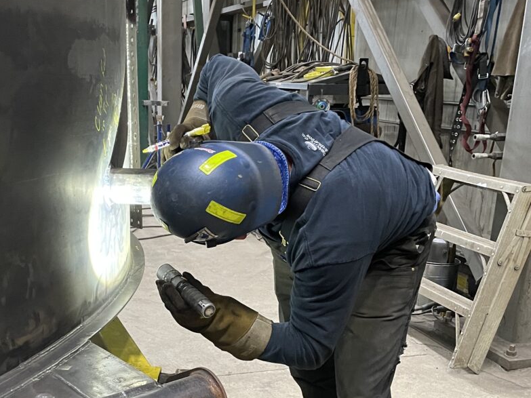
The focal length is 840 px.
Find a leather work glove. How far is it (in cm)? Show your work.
Pixel: (222, 323)
Edges: (156, 285), (266, 344)
Size in pixels = √((266 - 156)² + (344 - 285)²) = 125 px
Actual size ≈ 26.9 cm
Depth = focal length · actual size / size in pixels = 840 · 26.9 / 125 = 180.8 cm
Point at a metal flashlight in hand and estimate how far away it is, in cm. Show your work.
Pixel: (186, 291)
Edges: (160, 266), (212, 314)
Size in pixels = √((212 - 160)² + (314 - 266)²) = 71 px
Actual size ≈ 15.1 cm
Depth = focal length · actual size / size in pixels = 840 · 15.1 / 71 = 178.6 cm
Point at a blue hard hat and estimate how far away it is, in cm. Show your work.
Pixel: (218, 191)
Edges: (152, 206), (280, 177)
Size in pixels = √((280 - 152)² + (206 - 177)²) = 131 px
Actual size ≈ 25.1 cm
Depth = focal length · actual size / size in pixels = 840 · 25.1 / 131 = 160.9 cm
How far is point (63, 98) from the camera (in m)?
1.594
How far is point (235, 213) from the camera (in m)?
1.599
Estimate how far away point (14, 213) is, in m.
1.521
